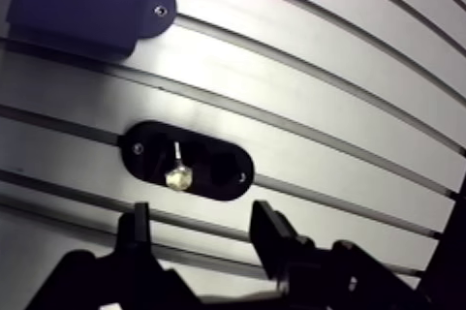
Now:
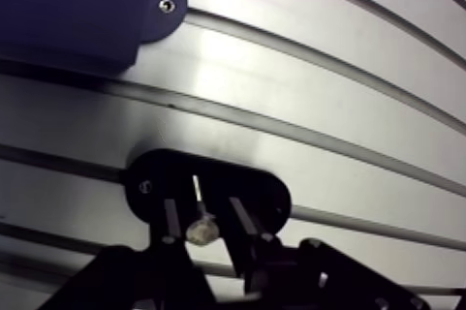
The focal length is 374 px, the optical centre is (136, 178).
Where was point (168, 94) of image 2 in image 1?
[158, 79]
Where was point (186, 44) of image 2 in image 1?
[175, 41]
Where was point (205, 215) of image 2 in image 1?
[181, 166]
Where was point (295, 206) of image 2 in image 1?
[257, 175]
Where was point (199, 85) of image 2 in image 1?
[183, 73]
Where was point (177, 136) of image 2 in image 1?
[165, 111]
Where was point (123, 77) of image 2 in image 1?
[123, 63]
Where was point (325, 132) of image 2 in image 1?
[286, 117]
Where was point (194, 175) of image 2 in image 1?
[175, 141]
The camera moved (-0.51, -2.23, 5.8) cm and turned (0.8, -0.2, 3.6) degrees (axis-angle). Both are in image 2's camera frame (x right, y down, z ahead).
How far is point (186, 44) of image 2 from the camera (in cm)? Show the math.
Same point in image 1: (175, 41)
Lens distortion: too large to triangulate
Depth by eye ≈ 19.8 cm
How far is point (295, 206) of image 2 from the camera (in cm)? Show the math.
Same point in image 1: (257, 175)
Lens distortion: too large to triangulate
Depth by eye ≈ 23.3 cm
